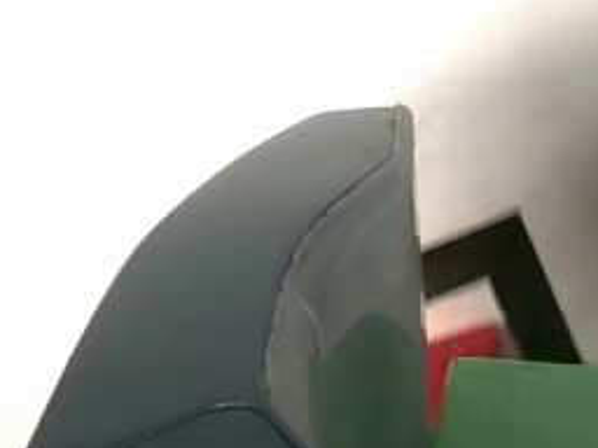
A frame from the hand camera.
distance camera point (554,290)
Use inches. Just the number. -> 11
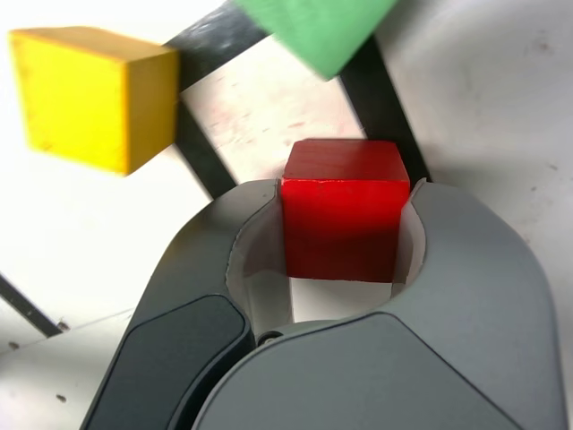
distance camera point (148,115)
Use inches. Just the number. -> 5
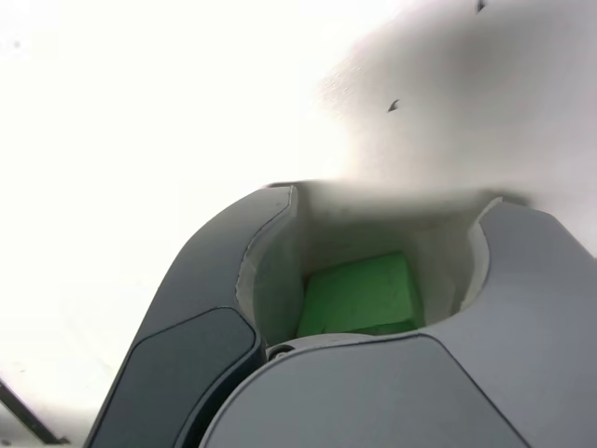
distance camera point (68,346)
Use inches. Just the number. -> 8
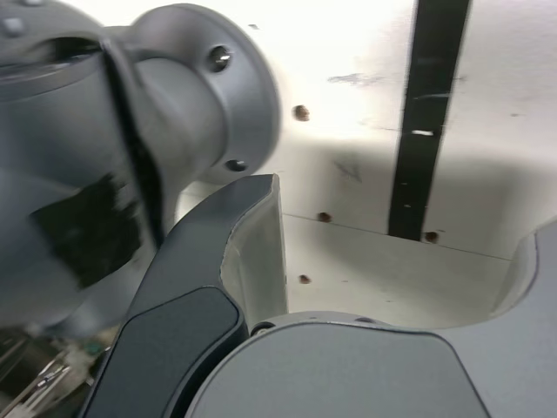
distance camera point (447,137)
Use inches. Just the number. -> 6
